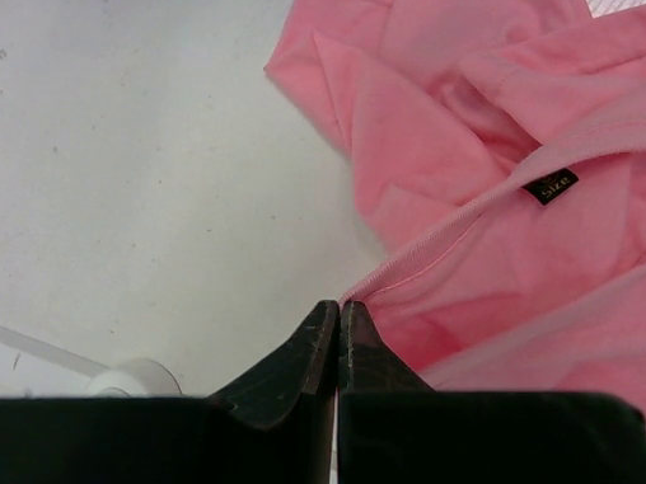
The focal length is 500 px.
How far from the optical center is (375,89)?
25.4 cm

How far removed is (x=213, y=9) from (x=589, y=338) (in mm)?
281

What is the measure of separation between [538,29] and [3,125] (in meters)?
0.36

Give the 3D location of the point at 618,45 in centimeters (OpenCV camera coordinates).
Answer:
(13.9, -9.3, 22.5)

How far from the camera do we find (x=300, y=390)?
0.08 m

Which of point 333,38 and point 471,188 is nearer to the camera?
point 471,188

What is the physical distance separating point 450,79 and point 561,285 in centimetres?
11.5

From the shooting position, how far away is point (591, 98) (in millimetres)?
221

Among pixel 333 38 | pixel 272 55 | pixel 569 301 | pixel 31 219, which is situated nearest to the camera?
pixel 569 301

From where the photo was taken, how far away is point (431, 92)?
251 mm

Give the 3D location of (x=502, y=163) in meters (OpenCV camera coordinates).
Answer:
(0.090, -0.039, 0.242)

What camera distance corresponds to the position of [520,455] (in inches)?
1.22

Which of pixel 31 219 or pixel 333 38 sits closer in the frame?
pixel 333 38

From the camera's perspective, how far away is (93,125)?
34.1 centimetres

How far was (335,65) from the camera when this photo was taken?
0.876 ft

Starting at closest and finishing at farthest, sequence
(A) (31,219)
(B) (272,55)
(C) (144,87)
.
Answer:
(B) (272,55) → (C) (144,87) → (A) (31,219)

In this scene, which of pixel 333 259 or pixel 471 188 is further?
pixel 333 259

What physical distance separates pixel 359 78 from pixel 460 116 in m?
0.06

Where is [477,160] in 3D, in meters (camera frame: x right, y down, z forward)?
(0.076, -0.040, 0.239)

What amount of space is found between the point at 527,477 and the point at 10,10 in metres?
0.44

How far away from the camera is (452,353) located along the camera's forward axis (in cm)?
24.0

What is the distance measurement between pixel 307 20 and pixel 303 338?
0.23m

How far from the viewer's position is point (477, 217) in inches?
9.12
